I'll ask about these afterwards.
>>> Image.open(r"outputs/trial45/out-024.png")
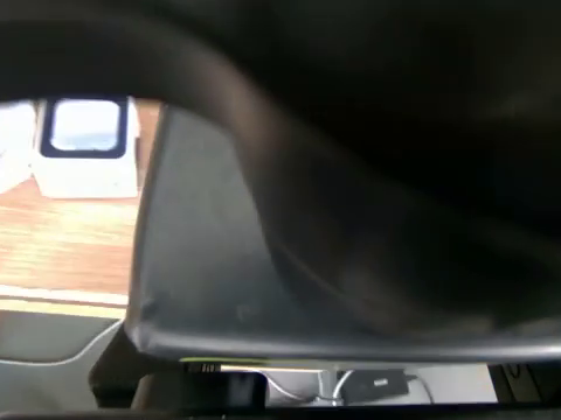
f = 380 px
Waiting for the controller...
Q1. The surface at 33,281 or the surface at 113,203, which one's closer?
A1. Closer: the surface at 33,281

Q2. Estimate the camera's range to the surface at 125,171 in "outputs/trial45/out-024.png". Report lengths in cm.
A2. The depth is 42.5 centimeters.

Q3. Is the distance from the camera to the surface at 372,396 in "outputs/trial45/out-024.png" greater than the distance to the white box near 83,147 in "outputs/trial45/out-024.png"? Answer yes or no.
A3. Yes

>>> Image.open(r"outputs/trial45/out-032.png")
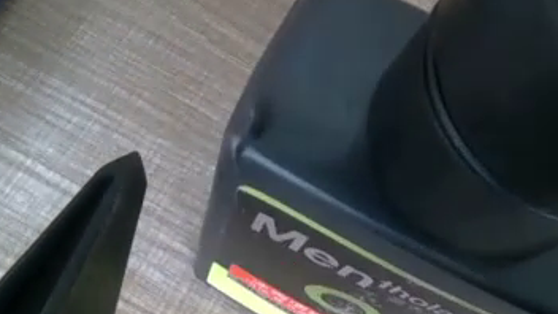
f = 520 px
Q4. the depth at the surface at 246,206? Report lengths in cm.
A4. I'd say 7.5 centimeters.

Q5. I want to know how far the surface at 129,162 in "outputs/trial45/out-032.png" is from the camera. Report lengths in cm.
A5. Depth: 10.7 centimeters.

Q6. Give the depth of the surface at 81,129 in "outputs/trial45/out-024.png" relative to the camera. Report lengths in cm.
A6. 42.4 centimeters, roughly.

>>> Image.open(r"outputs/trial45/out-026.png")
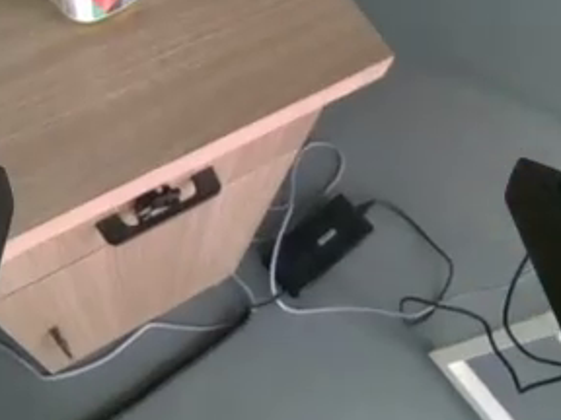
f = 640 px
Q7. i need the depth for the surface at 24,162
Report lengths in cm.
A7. Depth: 39.4 centimeters.

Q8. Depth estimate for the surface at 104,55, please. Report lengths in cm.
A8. That's 43.6 centimeters.

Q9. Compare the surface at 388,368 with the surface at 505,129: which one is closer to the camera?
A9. The surface at 388,368 is in front.

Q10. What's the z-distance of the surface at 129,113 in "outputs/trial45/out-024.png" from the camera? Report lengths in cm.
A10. That's 44.9 centimeters.

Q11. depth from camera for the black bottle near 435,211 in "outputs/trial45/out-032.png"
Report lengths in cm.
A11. Roughly 5.9 centimeters.

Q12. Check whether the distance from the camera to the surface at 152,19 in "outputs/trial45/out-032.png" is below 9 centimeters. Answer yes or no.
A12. No

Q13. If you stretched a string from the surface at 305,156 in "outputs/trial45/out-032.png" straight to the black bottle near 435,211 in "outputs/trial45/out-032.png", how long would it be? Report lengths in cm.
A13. It comes to 1.7 centimeters.

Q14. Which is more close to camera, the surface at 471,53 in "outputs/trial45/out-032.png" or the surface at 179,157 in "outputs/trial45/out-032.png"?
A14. Closer: the surface at 471,53 in "outputs/trial45/out-032.png"

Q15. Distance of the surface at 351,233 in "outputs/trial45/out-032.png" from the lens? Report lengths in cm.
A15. Close to 6.8 centimeters.

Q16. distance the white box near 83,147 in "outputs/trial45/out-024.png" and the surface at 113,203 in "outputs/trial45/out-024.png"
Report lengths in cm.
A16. About 7.3 centimeters apart.

